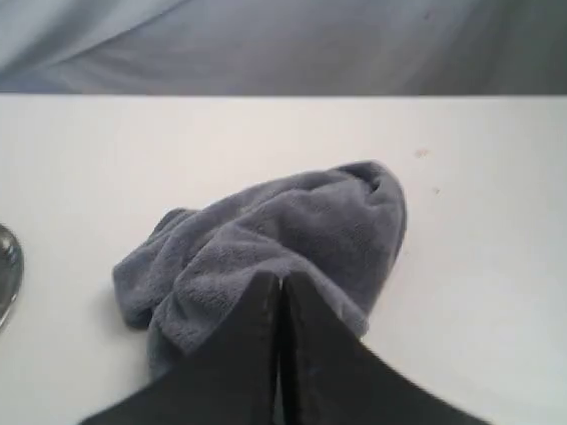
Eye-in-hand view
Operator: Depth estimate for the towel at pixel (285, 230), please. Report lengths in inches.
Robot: 16.9in.
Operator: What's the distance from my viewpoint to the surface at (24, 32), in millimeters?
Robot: Roughly 1242mm.
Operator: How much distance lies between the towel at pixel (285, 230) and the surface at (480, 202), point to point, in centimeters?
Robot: Straight line: 23.3cm.
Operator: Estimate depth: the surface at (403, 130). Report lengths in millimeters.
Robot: Roughly 639mm from the viewpoint.
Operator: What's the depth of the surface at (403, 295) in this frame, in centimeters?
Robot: 45.3cm from the camera.
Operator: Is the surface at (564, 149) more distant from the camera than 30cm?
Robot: Yes
